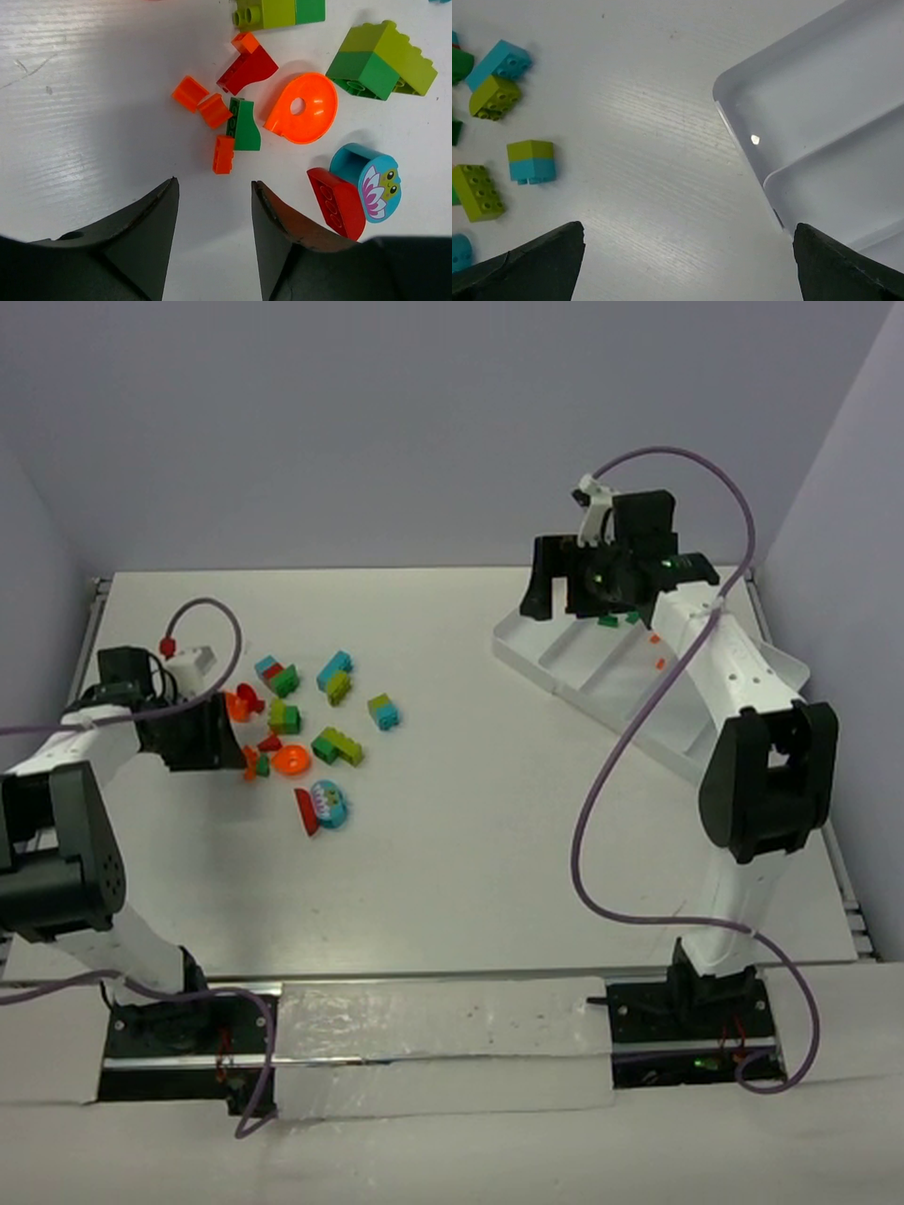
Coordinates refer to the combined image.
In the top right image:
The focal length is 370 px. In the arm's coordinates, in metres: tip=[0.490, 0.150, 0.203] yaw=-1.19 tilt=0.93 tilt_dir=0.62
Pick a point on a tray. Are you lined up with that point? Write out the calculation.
Tray: at (833, 94)
Where the gripper would land if lowered vertically: (760, 209)
Offset right in the picture ≈ 0.061 m
Offset up in the picture ≈ 0.096 m
Picture right, in the arm's axes = (cos(yaw), sin(yaw)) = (cos(-1.19), sin(-1.19)) = (0.372, -0.928)
Picture up, in the arm's axes = (-sin(yaw), cos(yaw)) = (0.928, 0.372)
Move = offset right · picture right + offset up · picture up = 0.061 · (0.372, -0.928) + 0.096 · (0.928, 0.372) = (0.112, -0.021) m
Goal = tip + move = (0.490, 0.150) + (0.112, -0.021) = (0.602, 0.129) m
Length of the move = √(0.112² + (-0.021)²) = 0.114 m
Lined up (within 0.02 m)? 0.114 ≥ 0.02, so no
